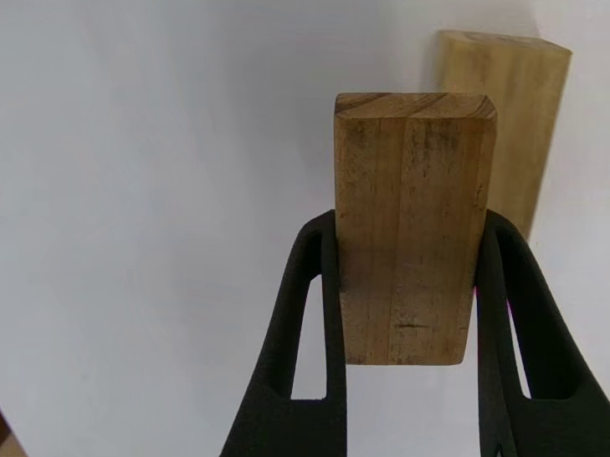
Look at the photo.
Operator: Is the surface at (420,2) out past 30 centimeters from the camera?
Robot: no
